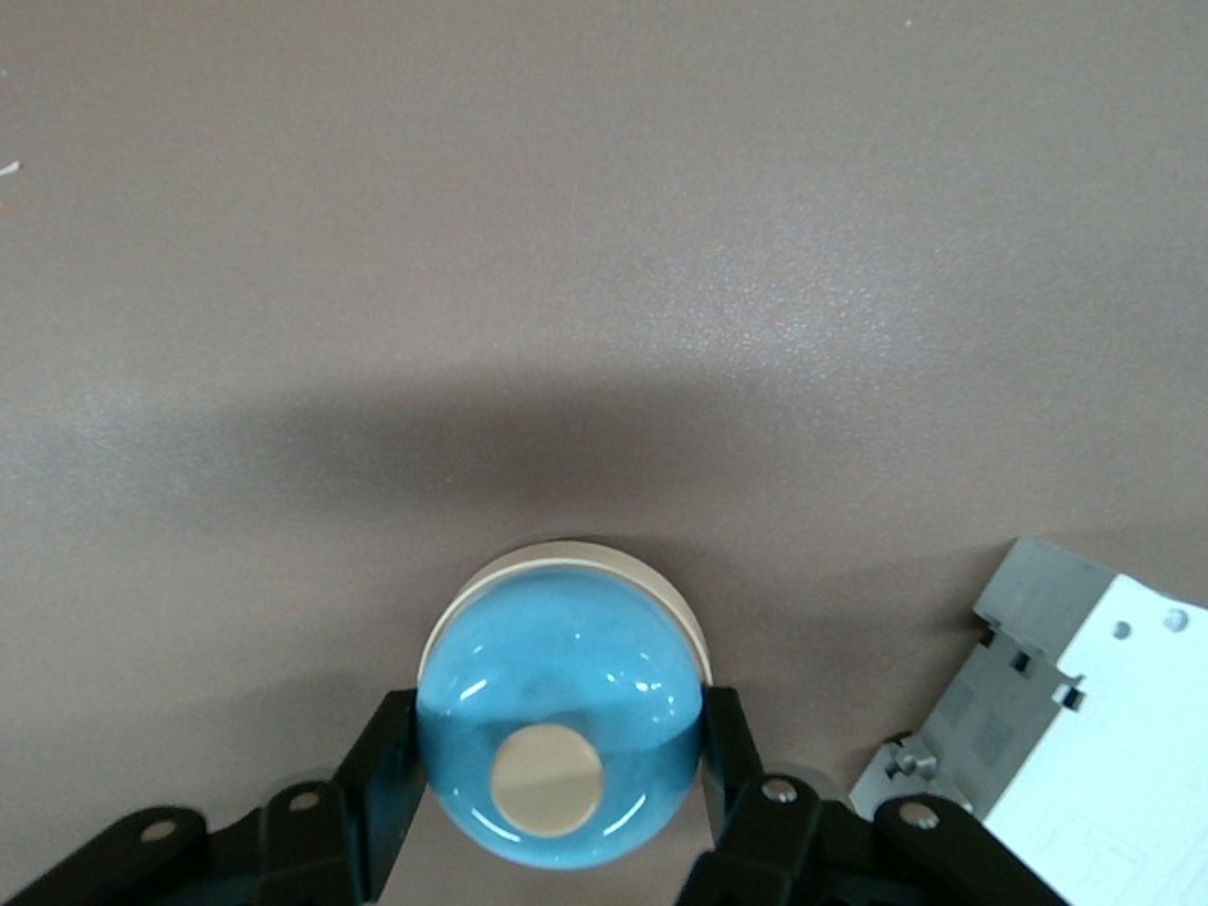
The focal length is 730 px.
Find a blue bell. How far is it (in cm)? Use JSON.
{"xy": [557, 727], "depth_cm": 12.6}
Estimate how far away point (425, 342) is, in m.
0.165
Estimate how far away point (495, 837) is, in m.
0.135
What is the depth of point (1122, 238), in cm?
15.5
